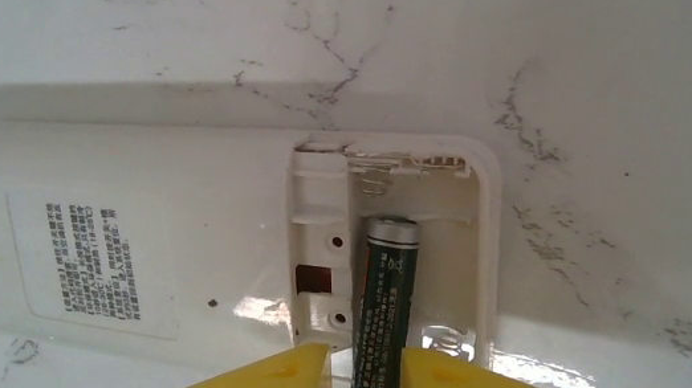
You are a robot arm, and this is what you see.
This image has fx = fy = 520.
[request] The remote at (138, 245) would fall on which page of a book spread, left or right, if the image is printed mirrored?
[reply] Right.
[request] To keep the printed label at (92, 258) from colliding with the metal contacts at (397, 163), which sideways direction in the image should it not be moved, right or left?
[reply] Right.
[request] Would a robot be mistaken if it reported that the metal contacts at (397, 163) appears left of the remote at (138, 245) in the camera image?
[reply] Yes.
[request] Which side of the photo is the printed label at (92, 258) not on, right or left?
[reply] Right.
